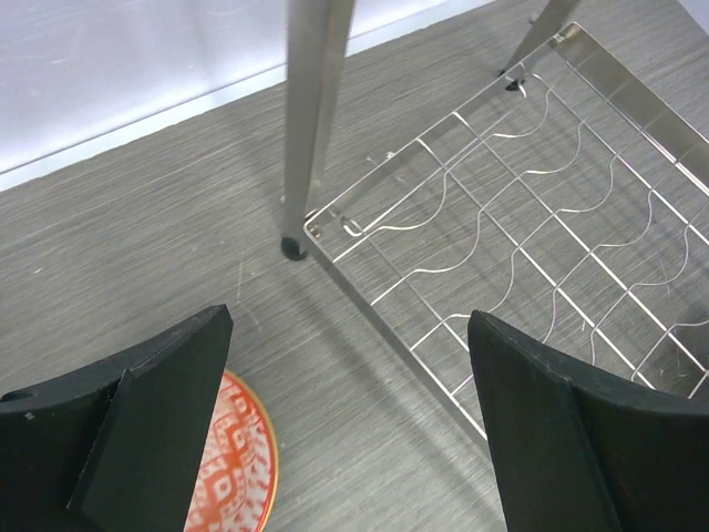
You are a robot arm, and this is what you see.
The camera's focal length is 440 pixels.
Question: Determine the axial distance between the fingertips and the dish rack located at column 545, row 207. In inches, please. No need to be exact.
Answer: Looks like 8 in.

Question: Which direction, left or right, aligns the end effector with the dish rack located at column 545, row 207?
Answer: Right, no doubt.

